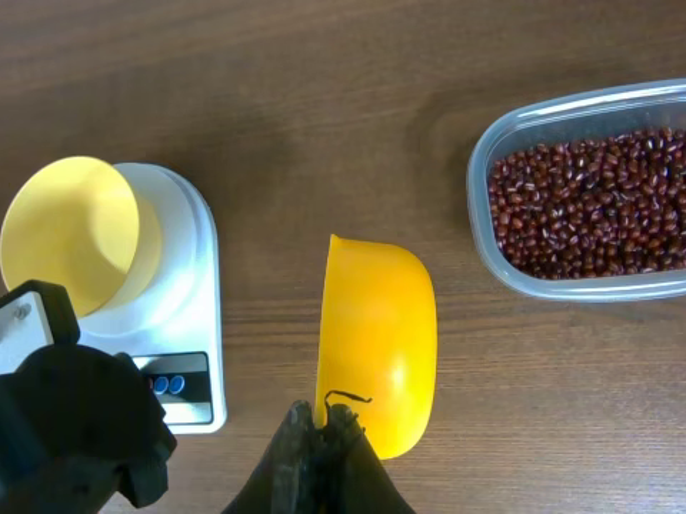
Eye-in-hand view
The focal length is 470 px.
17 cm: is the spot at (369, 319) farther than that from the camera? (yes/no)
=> No
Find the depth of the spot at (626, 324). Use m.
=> It's about 0.319 m away.
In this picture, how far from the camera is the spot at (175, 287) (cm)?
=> Somewhere near 35.0 cm.
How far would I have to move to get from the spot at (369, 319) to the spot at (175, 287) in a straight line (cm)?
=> Roughly 27.4 cm.
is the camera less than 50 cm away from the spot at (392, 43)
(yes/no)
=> Yes
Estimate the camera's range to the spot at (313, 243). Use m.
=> That's 0.372 m.
